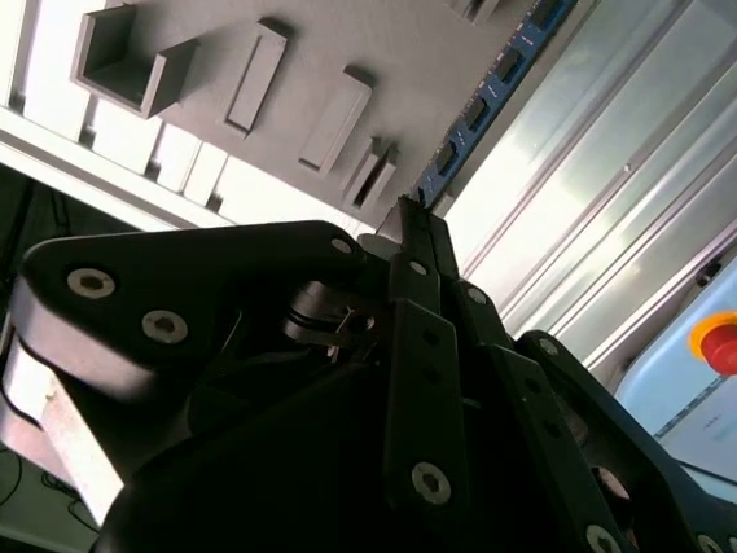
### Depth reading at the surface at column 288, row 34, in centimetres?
~25.6 cm

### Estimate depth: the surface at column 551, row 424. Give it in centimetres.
~8.5 cm

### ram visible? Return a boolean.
True

